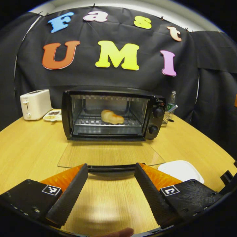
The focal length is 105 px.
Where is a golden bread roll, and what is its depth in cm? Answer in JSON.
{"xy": [112, 117], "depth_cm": 34.9}
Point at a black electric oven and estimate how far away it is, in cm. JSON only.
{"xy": [154, 114], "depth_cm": 31.2}
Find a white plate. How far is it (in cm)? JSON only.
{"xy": [180, 170], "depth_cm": 21.3}
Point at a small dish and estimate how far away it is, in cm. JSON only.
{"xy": [53, 114], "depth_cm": 50.3}
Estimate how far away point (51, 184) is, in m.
0.075
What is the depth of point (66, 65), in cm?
62.5
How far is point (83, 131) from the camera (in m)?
0.343
